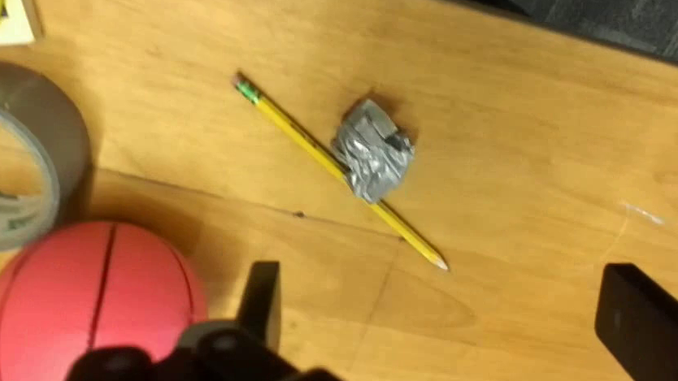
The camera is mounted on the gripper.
| measured depth of the pencil located at (310, 144) | 33cm |
| the surface at (318, 298) distance from lens | 40cm |
| nearer of the surface at (357, 292) and the surface at (559, 89) | the surface at (559, 89) |
| lens-to-surface at (172, 162) distance | 35cm |
| camera range to the surface at (102, 12) | 30cm |
| the surface at (277, 232) depth (from camera) | 37cm |
